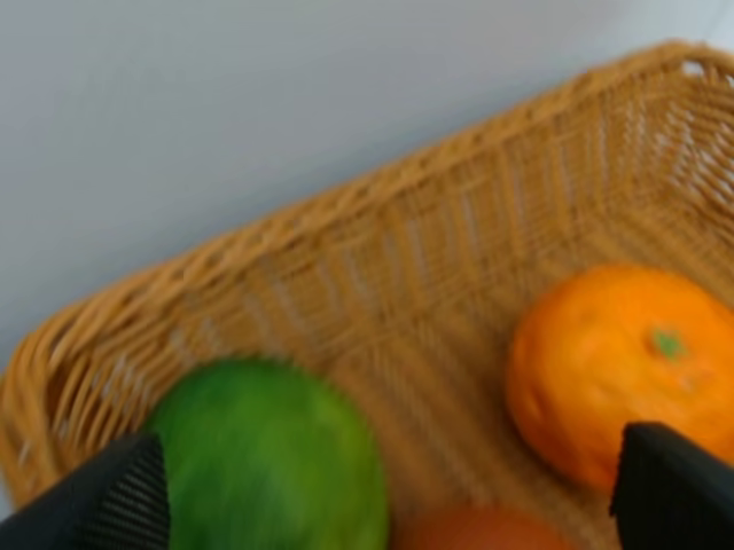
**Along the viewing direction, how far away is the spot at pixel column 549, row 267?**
33.3 cm.

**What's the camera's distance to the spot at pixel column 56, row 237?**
27.7 cm.

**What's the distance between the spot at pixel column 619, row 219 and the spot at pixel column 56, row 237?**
25.6 cm.

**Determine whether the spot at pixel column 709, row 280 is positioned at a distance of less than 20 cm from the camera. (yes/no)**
No.

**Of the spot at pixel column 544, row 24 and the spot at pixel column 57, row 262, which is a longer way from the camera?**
The spot at pixel column 544, row 24.

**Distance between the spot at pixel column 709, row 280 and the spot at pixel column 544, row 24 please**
14.0 cm.

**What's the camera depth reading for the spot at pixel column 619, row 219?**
34.5 cm.

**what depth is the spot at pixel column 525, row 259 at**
33.7 cm.

